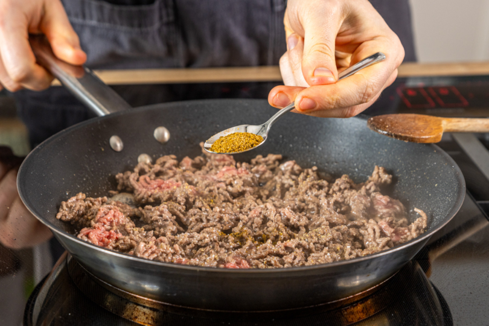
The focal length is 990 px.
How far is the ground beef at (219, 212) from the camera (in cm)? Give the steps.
Opposite edges: (55, 214), (426, 214)
True span ≈ 24.6 cm
Span in pixels = 426 - 55 = 371 px
Depth = focal length × true span / span in pixels = 990 × 24.6 / 371 = 65.6 cm
